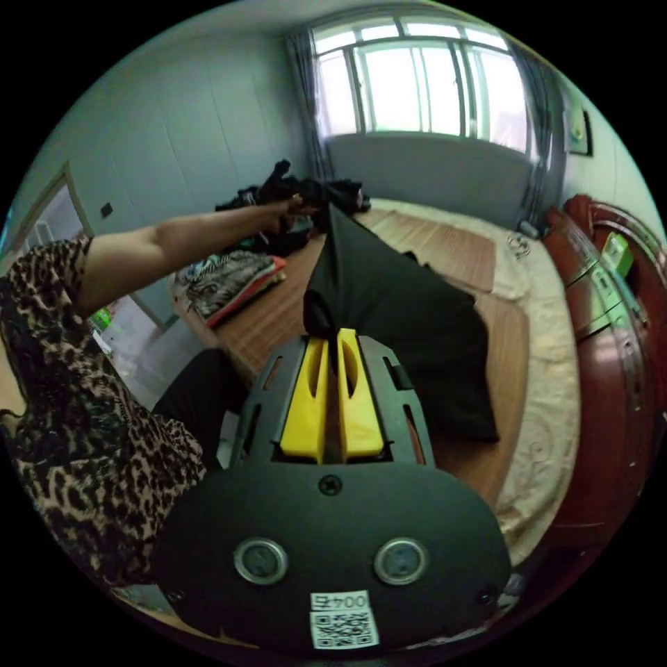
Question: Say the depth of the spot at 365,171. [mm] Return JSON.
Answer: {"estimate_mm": 2153}

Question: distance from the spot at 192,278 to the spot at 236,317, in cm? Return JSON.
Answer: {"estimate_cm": 42.1}

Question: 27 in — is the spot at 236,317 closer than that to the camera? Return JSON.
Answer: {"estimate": false}

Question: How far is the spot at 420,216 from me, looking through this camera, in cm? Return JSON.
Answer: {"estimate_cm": 141.9}

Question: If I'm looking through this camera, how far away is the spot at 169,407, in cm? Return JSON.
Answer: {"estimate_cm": 53.1}

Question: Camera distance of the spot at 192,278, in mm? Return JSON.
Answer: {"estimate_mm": 932}

